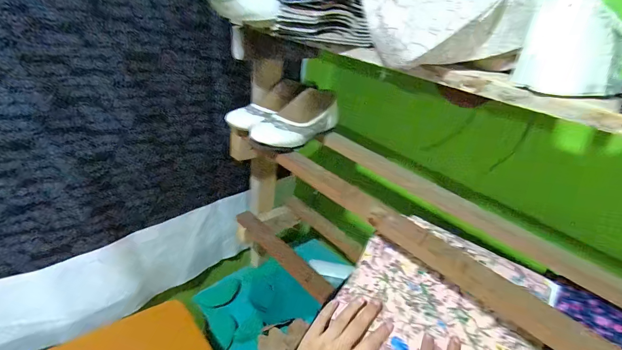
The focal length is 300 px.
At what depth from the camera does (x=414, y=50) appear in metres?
0.29

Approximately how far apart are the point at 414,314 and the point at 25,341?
0.80m

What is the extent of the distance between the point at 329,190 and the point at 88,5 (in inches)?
18.53

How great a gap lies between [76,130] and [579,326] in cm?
75.4

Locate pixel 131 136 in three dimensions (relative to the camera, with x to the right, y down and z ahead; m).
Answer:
(-0.351, -0.075, 0.581)

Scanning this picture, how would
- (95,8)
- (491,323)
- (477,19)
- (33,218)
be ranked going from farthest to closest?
(33,218), (95,8), (491,323), (477,19)

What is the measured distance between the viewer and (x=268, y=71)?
2.073ft

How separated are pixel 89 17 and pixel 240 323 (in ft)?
2.35

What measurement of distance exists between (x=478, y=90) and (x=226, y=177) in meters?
0.64

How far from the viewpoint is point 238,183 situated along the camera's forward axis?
32.90 inches

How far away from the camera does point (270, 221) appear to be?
82.5cm

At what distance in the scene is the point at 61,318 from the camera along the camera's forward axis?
0.66 metres

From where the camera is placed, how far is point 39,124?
482 millimetres

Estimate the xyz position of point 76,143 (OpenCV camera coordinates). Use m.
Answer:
(-0.415, -0.056, 0.526)

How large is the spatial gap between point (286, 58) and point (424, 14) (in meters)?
0.40

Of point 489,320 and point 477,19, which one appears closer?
point 477,19

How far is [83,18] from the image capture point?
46.2cm

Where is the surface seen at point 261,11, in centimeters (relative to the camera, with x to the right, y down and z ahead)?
(-6.9, -22.9, 41.8)

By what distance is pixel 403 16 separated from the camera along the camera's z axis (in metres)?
0.28

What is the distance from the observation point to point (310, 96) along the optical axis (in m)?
0.61

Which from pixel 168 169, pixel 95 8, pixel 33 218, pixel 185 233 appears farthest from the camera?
pixel 185 233

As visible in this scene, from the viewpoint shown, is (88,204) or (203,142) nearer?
(88,204)

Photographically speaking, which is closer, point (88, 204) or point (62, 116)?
point (62, 116)
